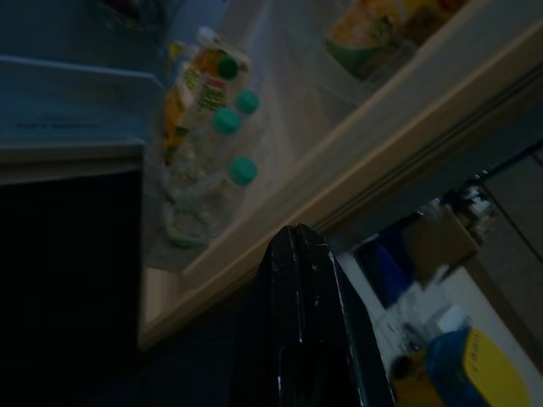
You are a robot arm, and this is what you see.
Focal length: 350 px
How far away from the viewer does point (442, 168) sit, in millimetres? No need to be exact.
266 mm
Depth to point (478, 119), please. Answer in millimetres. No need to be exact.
234 mm
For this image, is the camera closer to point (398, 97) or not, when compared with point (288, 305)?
no
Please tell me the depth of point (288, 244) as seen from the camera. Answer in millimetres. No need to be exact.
90 mm
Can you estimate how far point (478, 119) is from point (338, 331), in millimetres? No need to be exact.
225 mm
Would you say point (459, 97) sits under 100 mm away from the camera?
no
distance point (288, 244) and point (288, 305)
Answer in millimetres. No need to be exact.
21 mm
